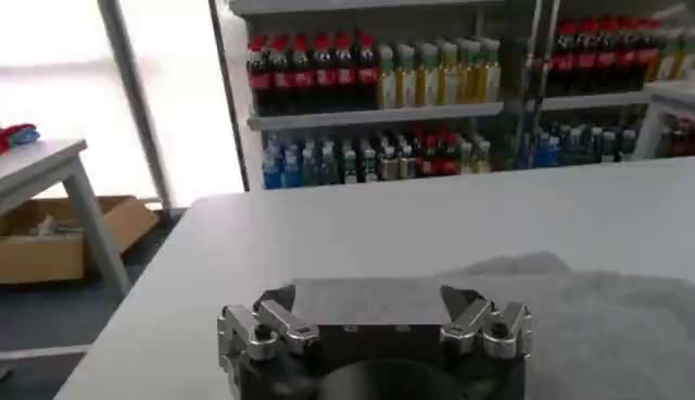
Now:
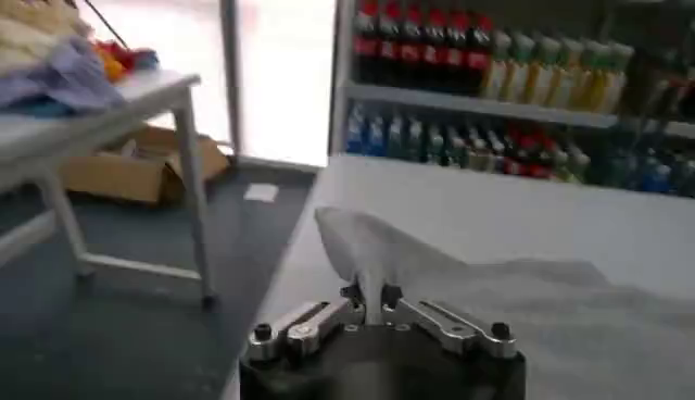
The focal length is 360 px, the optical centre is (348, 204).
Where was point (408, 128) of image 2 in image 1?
[321, 150]
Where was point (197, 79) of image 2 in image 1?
[84, 144]
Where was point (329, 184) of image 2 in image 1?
[189, 227]
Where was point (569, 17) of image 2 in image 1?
[446, 22]
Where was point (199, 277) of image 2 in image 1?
hidden
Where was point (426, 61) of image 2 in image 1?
[320, 84]
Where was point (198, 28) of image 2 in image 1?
[102, 89]
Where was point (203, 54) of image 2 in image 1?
[112, 115]
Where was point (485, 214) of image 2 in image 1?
[339, 224]
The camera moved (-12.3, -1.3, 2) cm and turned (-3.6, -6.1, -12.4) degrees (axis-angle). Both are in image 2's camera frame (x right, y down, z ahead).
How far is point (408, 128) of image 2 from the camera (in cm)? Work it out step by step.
Match in image 1: (321, 150)
Lens distortion: small
Corrected for the turn = (321, 150) rotated by (3.6, 6.1, 12.4) degrees = (374, 126)
Disparity in x = 374 - 408 = -34 px
Pixels from centre = 374 - 348 = 26 px
Depth = (focal length · move right - pixels from centre · move ahead) / disparity = (360 · (-12.3) - 26 · 2) / (-34) = (-4428 - 52) / (-34) = -4480 / (-34) = 131.8 cm
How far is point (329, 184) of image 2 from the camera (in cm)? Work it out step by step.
Match in image 1: (189, 227)
Lens distortion: small
Corrected for the turn = (189, 227) rotated by (3.6, 6.1, 12.4) degrees = (234, 175)
Disparity in x = 234 - 329 = -95 px
Pixels from centre = 234 - 348 = -114 px
Depth = (focal length · move right - pixels from centre · move ahead) / disparity = (360 · (-12.3) - (-114) · 2) / (-95) = (-4428 - (-228)) / (-95) = -4200 / (-95) = 44.2 cm
